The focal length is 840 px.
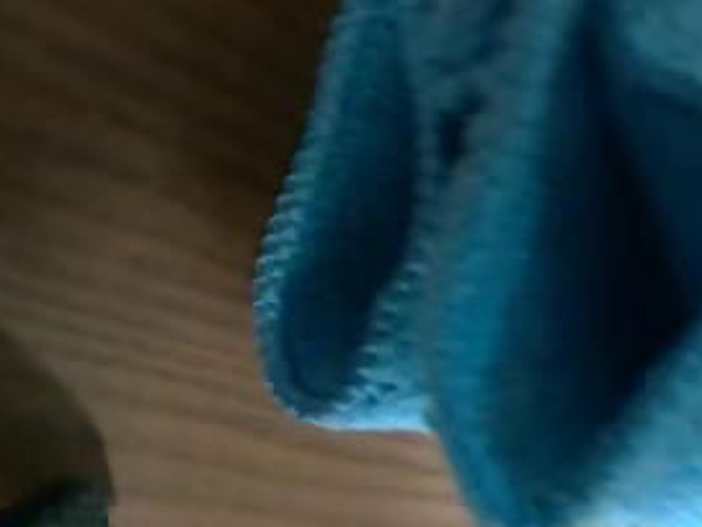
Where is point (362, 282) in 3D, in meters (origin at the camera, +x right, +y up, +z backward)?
(0.002, -0.002, -0.100)

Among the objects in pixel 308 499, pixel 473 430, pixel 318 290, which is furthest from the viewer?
pixel 308 499

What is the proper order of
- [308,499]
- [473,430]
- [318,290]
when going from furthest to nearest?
[308,499] → [318,290] → [473,430]

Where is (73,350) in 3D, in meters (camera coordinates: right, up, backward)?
(-0.030, -0.010, -0.100)

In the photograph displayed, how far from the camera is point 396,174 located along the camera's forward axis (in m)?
0.10

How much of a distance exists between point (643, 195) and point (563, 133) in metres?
0.01

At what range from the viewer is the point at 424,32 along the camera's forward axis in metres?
0.09

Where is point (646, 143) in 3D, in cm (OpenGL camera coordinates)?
(3.0, 1.2, -8.1)

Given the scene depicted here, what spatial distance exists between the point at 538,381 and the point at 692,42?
3.6 cm

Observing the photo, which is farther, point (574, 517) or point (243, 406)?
point (243, 406)

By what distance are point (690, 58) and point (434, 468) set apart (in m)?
0.09

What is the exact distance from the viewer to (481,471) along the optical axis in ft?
0.25

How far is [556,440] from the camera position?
78 mm

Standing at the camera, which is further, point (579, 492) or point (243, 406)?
point (243, 406)

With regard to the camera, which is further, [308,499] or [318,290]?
[308,499]

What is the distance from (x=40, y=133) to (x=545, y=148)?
0.05 m

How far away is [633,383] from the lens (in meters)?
0.08

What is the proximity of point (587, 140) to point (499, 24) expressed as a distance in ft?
0.05

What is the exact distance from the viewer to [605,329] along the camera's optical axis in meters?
0.08

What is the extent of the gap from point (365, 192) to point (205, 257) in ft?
0.07

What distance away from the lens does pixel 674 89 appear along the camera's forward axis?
0.253 ft

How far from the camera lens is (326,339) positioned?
100 millimetres

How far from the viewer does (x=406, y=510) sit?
0.482 feet
